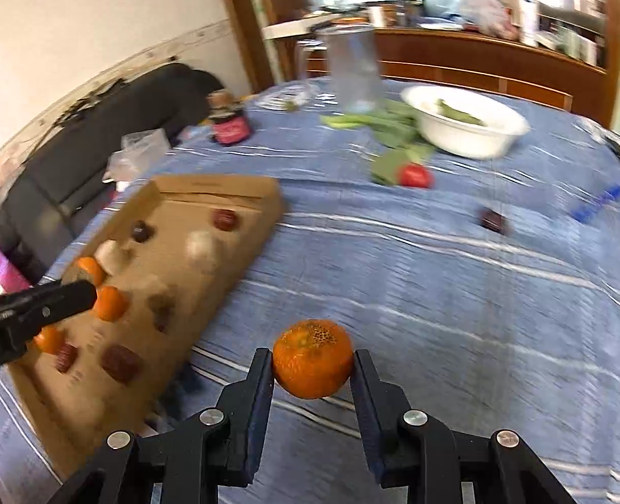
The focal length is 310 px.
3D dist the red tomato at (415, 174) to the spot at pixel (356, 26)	258 millimeters
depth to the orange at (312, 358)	105 millimeters
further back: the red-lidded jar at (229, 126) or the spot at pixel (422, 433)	the red-lidded jar at (229, 126)
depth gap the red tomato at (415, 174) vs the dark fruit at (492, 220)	46 millimeters
